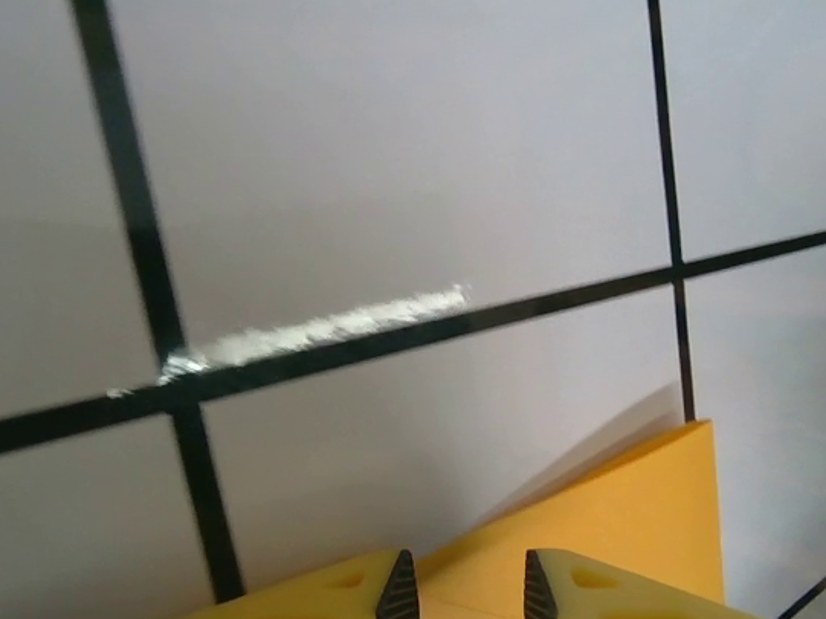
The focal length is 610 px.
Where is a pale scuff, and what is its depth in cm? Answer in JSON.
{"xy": [325, 329], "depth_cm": 8.5}
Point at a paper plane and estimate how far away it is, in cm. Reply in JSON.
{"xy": [629, 505], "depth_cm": 12.1}
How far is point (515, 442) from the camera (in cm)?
10.6
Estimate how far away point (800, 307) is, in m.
0.158
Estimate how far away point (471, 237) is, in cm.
9.8
